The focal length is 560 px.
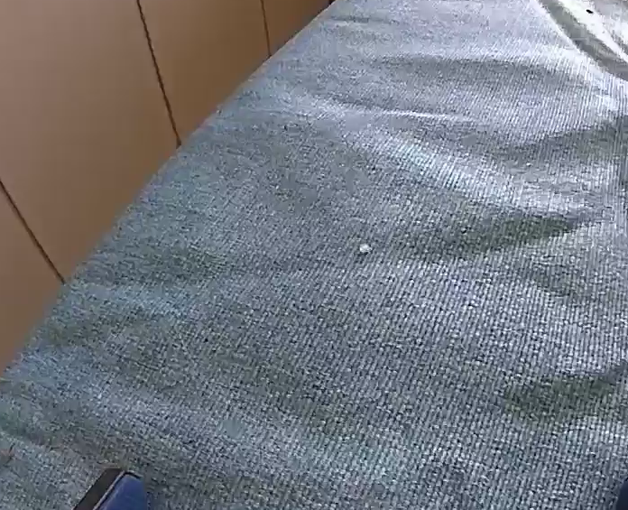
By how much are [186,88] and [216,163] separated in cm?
100.5

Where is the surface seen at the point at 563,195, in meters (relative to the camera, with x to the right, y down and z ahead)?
(0.076, -0.020, 0.158)

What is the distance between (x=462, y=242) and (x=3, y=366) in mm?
881

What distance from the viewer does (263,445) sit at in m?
0.115

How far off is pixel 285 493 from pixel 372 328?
4.5 centimetres

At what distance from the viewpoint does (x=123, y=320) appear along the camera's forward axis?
0.462ft

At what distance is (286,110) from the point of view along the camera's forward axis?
0.195m

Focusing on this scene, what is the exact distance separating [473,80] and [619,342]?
0.397 ft

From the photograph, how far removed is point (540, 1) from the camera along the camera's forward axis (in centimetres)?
25.5

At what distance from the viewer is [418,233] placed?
0.152 meters

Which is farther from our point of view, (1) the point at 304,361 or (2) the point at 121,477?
(1) the point at 304,361

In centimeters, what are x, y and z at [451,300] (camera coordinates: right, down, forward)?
(3.4, 1.1, 13.6)

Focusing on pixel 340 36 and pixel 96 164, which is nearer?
pixel 340 36

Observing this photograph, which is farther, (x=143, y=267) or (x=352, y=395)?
(x=143, y=267)

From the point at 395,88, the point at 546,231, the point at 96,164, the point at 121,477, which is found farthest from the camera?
the point at 96,164

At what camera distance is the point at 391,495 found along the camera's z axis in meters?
0.105

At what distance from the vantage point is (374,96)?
7.79 inches

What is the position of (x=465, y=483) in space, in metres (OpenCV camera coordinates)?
(0.031, 0.047, 0.105)

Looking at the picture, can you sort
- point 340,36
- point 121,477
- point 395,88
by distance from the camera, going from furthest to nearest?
point 340,36
point 395,88
point 121,477

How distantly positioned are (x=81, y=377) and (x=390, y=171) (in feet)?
0.351

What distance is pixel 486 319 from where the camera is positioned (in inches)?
5.17

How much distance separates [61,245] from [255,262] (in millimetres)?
853

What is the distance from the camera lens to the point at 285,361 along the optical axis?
0.129 m
